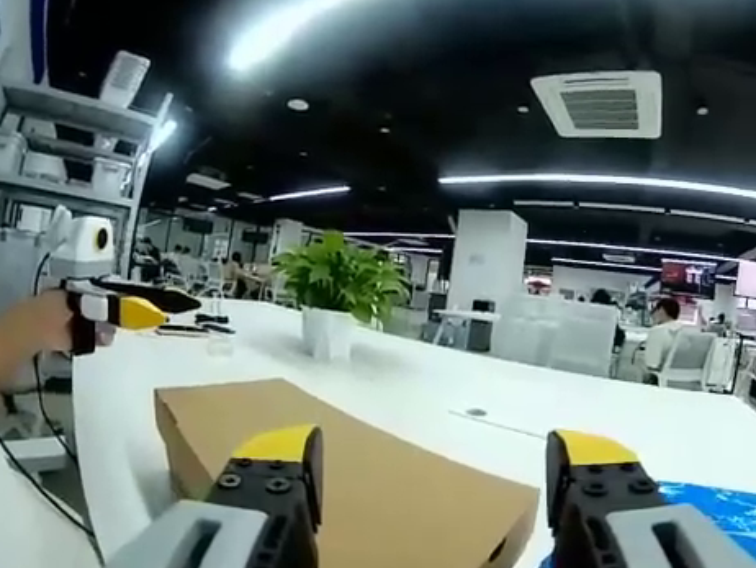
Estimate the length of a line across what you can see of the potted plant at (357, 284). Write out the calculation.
Real size ≈ 27.7 cm
Opposite edges: (303, 311), (397, 265)
Size in the image = √((397 - 303)² + (311 - 265)²) = 105 px
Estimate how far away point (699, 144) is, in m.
2.34
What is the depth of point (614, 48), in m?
1.66
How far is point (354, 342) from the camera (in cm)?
112.0
